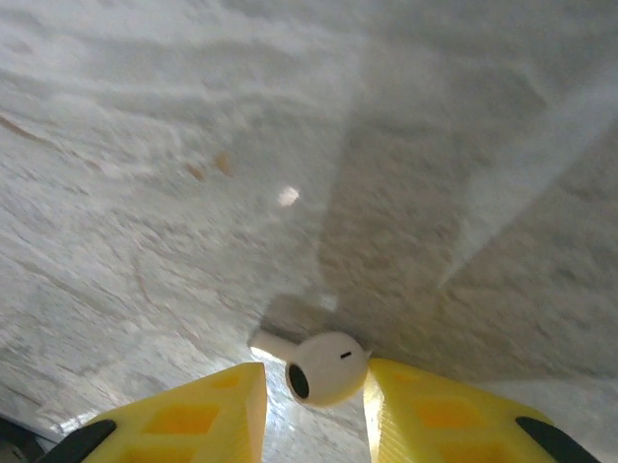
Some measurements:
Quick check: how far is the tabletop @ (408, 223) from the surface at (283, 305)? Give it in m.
0.039 meters

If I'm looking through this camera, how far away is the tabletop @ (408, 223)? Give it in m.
0.069 meters

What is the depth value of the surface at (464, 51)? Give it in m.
0.053 meters

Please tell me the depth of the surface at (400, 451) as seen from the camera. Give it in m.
0.058 meters

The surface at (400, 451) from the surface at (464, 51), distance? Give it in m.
0.059 meters

